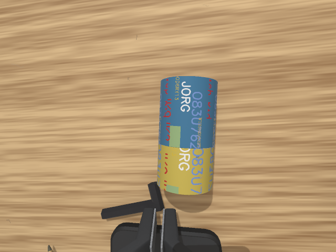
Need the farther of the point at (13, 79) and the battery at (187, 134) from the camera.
the point at (13, 79)
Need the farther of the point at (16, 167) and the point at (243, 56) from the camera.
the point at (16, 167)
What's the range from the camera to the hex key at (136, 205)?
5.0 inches
